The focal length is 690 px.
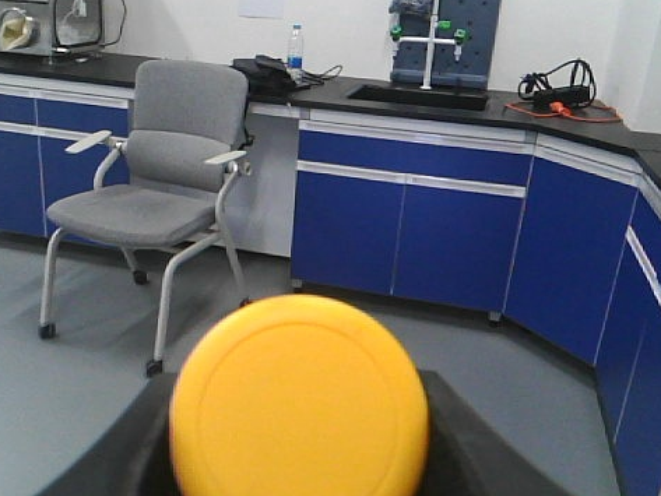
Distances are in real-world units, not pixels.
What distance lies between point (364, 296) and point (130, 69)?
133.8 cm

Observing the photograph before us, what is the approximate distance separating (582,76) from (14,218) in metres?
2.385

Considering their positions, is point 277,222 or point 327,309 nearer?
point 327,309

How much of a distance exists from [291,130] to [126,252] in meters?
0.803

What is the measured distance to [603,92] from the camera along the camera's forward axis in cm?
286.5

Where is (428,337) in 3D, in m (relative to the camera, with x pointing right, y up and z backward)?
(0.344, -0.316, -2.462)

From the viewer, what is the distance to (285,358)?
0.095 metres

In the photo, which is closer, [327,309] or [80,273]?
[327,309]

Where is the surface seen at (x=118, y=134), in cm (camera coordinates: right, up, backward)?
(-82.0, 43.8, -264.4)

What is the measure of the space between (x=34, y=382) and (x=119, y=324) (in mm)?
411

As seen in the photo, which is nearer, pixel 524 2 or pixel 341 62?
pixel 524 2

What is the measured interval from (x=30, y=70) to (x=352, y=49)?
1335mm

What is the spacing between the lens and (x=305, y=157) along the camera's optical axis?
8.209ft

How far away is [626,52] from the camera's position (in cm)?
253.7

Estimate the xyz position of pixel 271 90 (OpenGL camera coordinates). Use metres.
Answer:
(-0.213, 0.573, -2.506)

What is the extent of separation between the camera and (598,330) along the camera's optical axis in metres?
2.199

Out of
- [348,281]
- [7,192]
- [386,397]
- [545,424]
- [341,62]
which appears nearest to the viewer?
[386,397]

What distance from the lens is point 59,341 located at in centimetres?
222.2

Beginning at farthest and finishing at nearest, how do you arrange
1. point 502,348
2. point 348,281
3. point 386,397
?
point 348,281, point 502,348, point 386,397

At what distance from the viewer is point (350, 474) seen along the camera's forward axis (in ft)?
0.297

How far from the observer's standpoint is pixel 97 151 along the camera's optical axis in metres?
2.693

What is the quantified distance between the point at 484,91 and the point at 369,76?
19.60 inches

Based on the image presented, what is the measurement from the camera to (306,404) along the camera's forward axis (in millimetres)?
93
